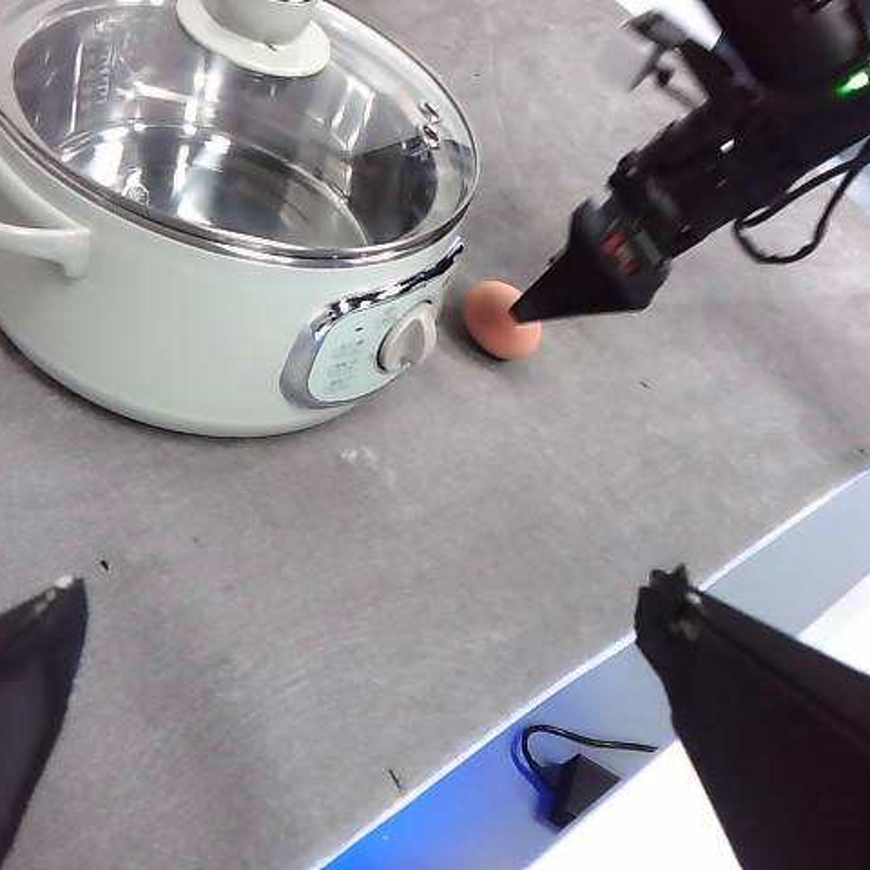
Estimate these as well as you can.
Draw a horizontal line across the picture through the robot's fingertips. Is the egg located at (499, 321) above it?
Yes.
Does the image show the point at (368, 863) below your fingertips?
Yes.
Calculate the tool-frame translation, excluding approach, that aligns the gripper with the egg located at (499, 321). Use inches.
You'd move 3.4 in right and 1.7 in down.
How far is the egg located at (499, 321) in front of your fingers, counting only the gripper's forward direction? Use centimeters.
Something like 40.6 cm.
